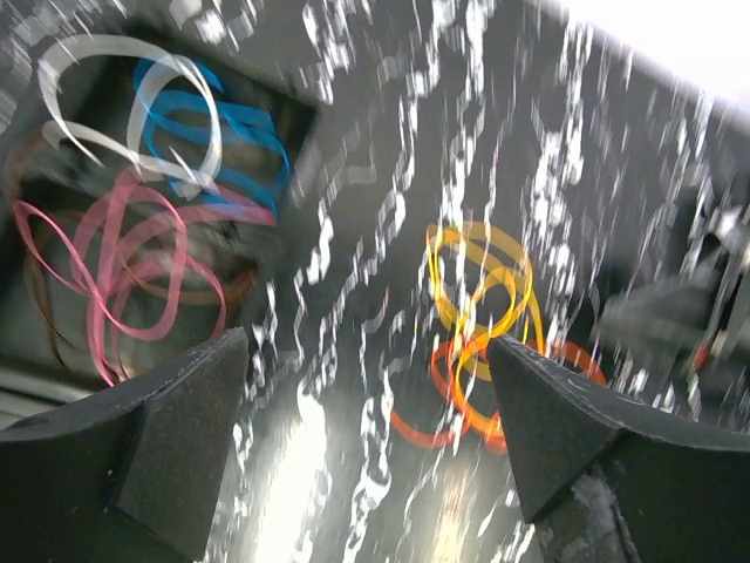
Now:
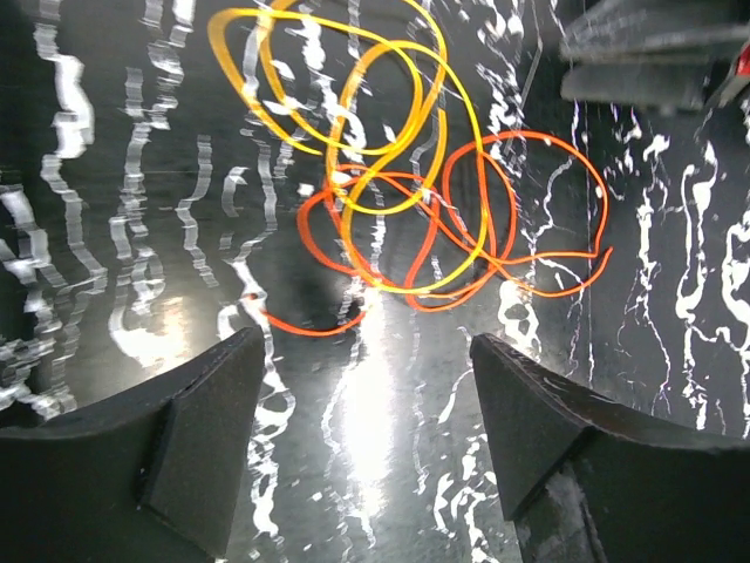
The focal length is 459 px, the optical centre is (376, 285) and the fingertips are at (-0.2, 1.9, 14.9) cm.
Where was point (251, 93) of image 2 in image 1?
[422, 272]
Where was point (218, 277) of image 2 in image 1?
[370, 380]
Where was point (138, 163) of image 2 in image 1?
[345, 296]
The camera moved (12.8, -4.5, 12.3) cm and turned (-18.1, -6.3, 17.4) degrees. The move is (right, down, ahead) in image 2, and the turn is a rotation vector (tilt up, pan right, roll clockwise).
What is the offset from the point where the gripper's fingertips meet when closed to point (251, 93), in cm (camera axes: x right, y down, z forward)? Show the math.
Same point in image 1: (422, 272)
Lens distortion: small
Without the rotation = (422, 272) rotated by (18.1, 6.3, -17.4) degrees = (448, 98)
Shift in x = 448 − 251 = 197 px
Pixels from centre = 448 − 376 = 72 px
Depth = (focal length × move right − pixels from centre × move ahead) ÷ shift = (459 × 12.8 − 72 × 12.3) ÷ 197 = (5875.2 − 885.6) ÷ 197 = 4989.6 ÷ 197 = 25.3 cm
Right of the camera ≈ -7.0 cm
Down from the camera ≈ -10.7 cm
From the fingertips = (right, down, depth) − fingertips = (-7.0, -10.7, 25.3) − (-0.2, 1.9, 14.9) = (-6.8, -12.6, 10.4) cm
Between the fingers? no
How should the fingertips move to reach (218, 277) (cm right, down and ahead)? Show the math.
Same point in image 1: (370, 380)
Lens distortion: small
Without the rotation = (370, 380) rotated by (18.1, 6.3, -17.4) degrees = (427, 225)
Shift in x = 427 − 218 = 209 px
Pixels from centre = 427 − 376 = 51 px
Depth = (focal length × move right − pixels from centre × move ahead) ÷ shift = (459 × 12.8 − 51 × 12.3) ÷ 209 = (5875.2 − 627.3) ÷ 209 = 5247.9 ÷ 209 = 25.1 cm
Right of the camera = (x − centre x) × depth ÷ focal length = (218 − 376) × 25.1 ÷ 459 = -8.6 cm
Down from the camera = (y − centre y) × depth ÷ focal length = (277 − 285) × 25.1 ÷ 459 = -0.4 cm
From the fingertips = (right, down, depth) − fingertips = (-8.6, -0.4, 25.1) − (-0.2, 1.9, 14.9) = (-8.4, -2.3, 10.2) cm
Between the fingers? no
